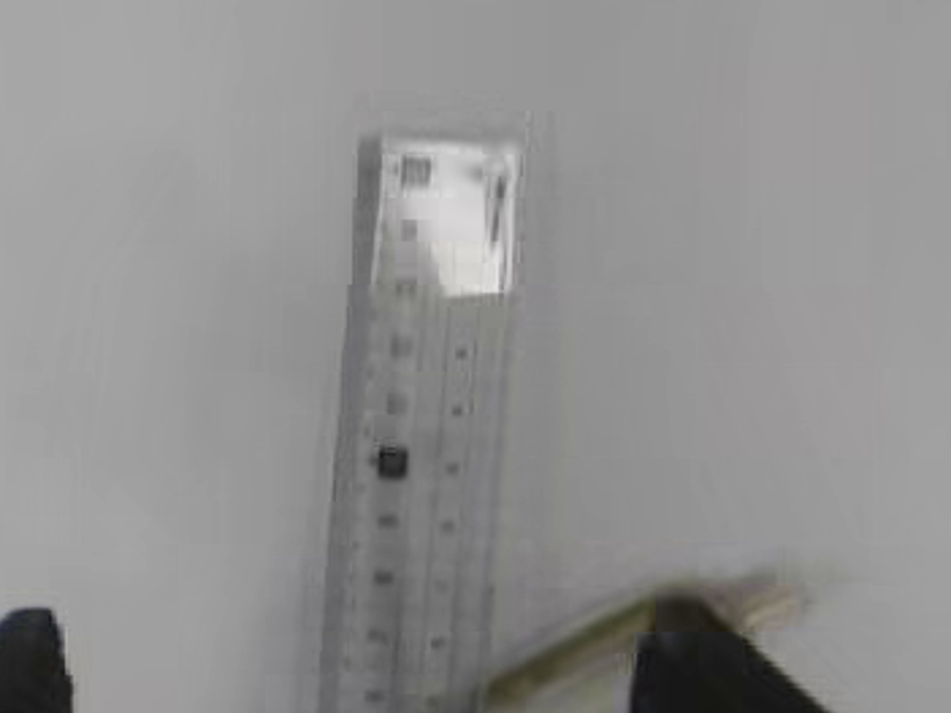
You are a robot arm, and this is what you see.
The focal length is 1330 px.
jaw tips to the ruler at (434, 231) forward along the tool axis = 12.3 centimeters
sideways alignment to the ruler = right by 1.8 centimeters
